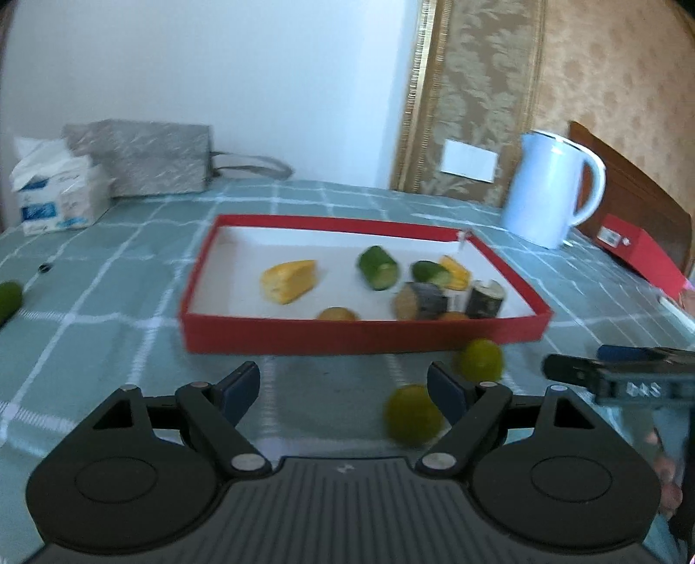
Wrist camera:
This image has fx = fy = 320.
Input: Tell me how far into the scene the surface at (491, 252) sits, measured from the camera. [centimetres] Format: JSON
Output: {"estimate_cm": 35.9}
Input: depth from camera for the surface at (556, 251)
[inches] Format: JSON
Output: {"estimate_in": 22.0}
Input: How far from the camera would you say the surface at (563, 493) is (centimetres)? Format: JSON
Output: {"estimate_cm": 4.1}
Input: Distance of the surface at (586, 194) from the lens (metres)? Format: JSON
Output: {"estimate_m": 0.825}
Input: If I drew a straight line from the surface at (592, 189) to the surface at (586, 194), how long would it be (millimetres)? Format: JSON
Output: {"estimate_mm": 434}
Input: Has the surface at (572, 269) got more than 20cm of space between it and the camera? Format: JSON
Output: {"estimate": true}
